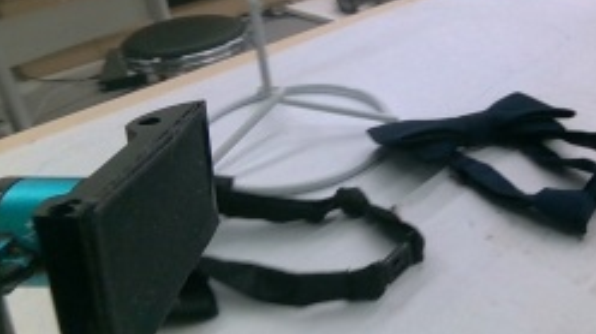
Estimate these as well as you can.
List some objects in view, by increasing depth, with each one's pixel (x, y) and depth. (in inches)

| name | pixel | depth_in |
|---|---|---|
| black strap | [260, 282] | 8.3 |
| black round stool | [174, 46] | 48.2 |

